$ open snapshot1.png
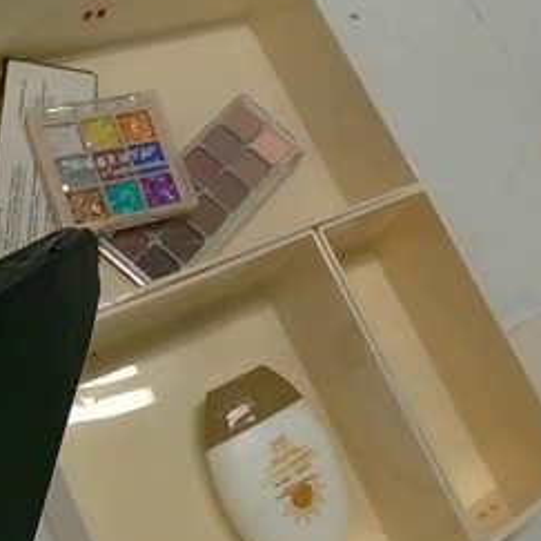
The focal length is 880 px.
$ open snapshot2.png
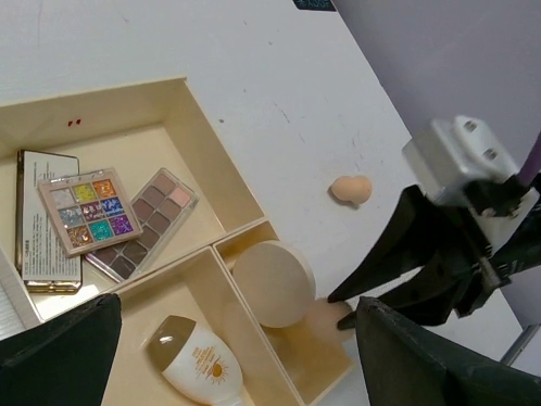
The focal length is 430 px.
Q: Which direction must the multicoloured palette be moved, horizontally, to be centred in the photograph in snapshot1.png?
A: right
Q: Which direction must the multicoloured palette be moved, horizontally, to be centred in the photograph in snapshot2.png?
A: right
